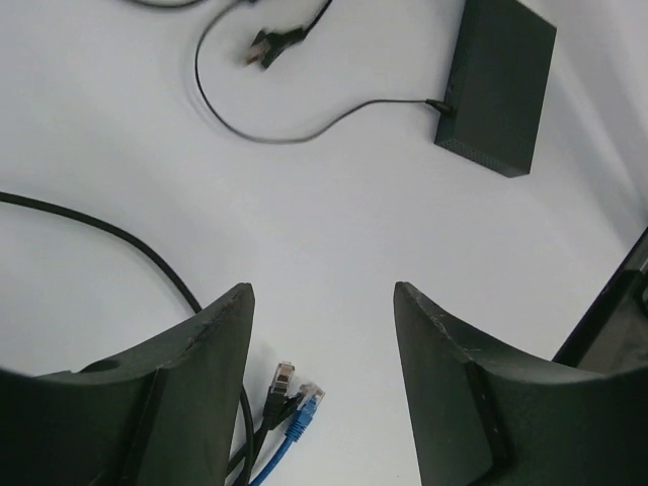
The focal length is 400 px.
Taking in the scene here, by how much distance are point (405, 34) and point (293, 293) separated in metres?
0.254

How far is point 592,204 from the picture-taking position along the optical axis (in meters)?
0.462

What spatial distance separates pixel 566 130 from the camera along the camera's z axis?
1.455 feet

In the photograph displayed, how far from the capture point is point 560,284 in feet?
1.440

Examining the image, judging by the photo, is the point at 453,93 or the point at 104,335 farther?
the point at 453,93

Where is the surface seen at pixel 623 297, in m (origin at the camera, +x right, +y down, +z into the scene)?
(0.362, 0.062, 0.479)

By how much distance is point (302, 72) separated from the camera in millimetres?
318

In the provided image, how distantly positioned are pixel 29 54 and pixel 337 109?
213 millimetres

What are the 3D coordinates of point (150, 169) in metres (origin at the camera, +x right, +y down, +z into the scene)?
(-0.123, -0.053, 0.273)

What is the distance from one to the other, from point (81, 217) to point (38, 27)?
4.82 inches

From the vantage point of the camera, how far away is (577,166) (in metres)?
0.450

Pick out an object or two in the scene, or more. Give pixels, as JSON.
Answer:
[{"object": "cord", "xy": [307, 139]}]

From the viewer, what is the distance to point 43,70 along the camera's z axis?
249mm

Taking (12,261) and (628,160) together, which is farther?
(628,160)

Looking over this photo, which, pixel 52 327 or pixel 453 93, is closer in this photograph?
pixel 52 327

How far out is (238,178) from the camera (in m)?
0.297

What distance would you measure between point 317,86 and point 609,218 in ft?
1.282

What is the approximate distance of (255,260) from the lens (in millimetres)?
302
